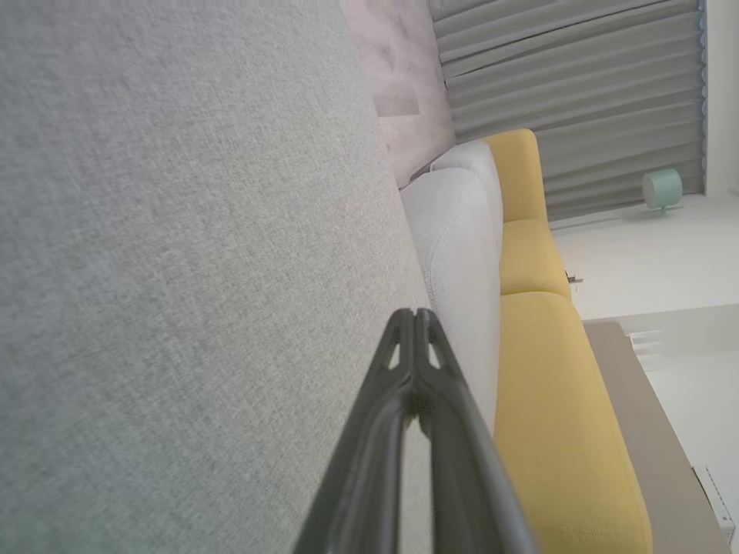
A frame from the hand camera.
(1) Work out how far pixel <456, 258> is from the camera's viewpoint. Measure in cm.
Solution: roughly 75 centimeters
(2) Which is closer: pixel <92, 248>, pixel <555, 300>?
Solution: pixel <92, 248>
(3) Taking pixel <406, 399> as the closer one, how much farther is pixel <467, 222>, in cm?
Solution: roughly 89 centimeters
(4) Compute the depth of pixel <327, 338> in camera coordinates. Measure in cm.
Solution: roughly 21 centimeters
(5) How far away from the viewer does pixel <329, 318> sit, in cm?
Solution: roughly 21 centimeters
